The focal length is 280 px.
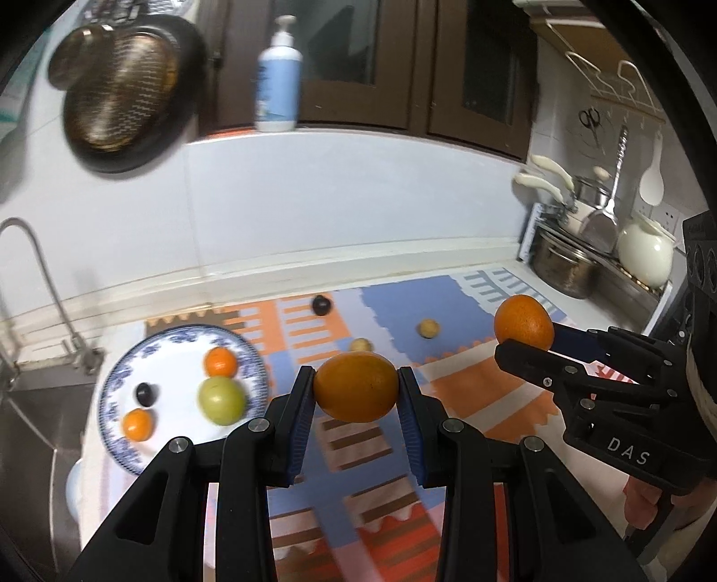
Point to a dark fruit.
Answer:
(144, 394)

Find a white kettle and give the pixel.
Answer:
(645, 253)

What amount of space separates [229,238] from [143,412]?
26.2 cm

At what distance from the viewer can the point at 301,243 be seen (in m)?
0.413

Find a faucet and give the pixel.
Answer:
(46, 272)

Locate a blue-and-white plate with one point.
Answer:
[121,425]

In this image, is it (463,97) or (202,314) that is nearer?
(202,314)

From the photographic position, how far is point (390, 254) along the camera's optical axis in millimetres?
474

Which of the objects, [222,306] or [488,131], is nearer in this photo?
[222,306]

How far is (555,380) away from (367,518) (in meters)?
0.176

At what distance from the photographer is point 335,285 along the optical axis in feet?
1.500

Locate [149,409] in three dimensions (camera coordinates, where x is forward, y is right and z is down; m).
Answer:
(0.223, -0.224, 0.115)

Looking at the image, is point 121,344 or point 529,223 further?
point 529,223

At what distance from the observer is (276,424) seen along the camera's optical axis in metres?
0.078

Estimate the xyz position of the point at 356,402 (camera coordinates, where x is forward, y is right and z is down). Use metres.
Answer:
(0.099, 0.001, 0.037)

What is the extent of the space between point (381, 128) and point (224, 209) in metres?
0.296

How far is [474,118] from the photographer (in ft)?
1.463

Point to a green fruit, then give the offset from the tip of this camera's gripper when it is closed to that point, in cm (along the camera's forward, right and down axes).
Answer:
(222, 400), offset (8.3, -11.7, 5.0)

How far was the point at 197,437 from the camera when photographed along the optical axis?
21.1 centimetres

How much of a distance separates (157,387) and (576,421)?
365 millimetres

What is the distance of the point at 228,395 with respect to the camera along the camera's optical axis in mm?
218

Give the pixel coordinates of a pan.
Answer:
(121, 94)

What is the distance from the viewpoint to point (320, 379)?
0.346 ft
